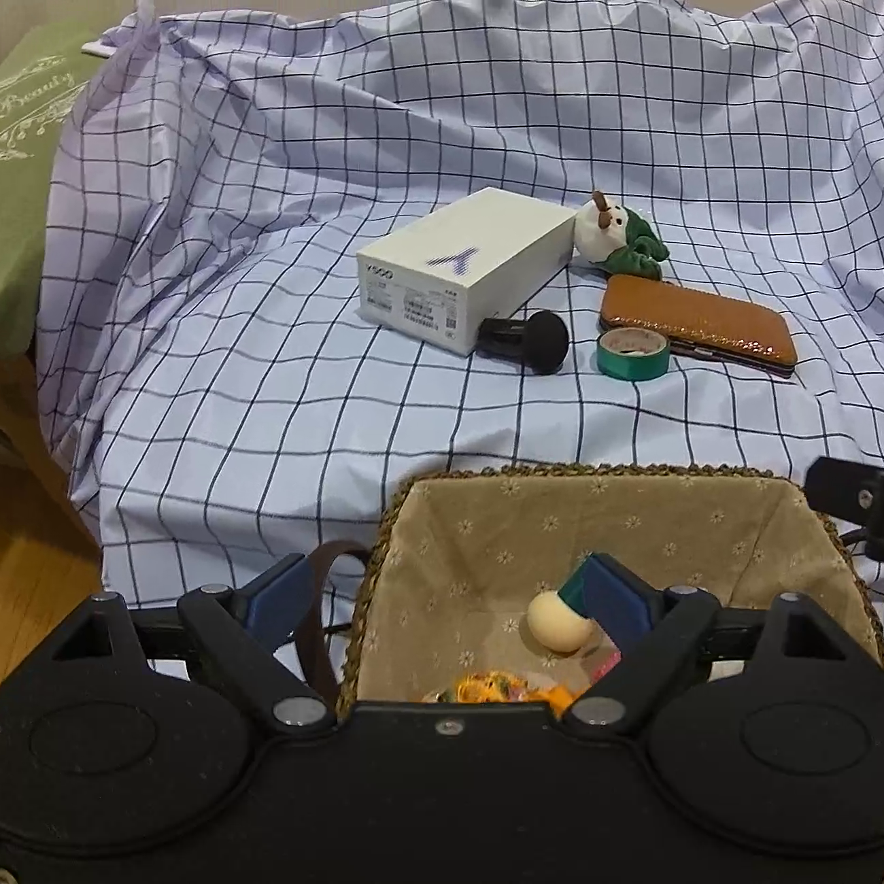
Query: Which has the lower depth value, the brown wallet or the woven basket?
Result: the woven basket
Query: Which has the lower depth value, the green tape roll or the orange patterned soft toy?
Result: the orange patterned soft toy
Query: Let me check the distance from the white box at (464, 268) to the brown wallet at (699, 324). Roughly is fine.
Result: 7 in
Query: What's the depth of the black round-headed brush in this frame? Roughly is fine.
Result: 12 in
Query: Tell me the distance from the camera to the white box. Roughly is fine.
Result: 12 in
